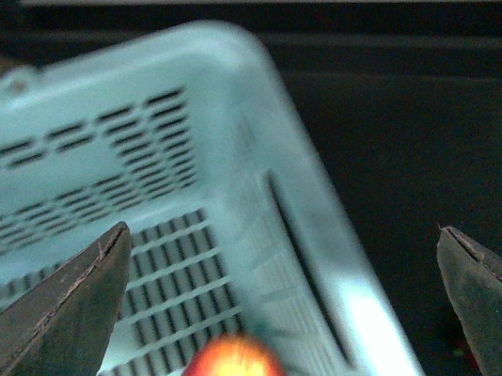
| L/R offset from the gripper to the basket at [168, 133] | 6.7 cm left |
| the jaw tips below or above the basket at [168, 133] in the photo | below |
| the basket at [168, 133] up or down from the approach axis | down |
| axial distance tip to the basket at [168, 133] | 15.8 cm |
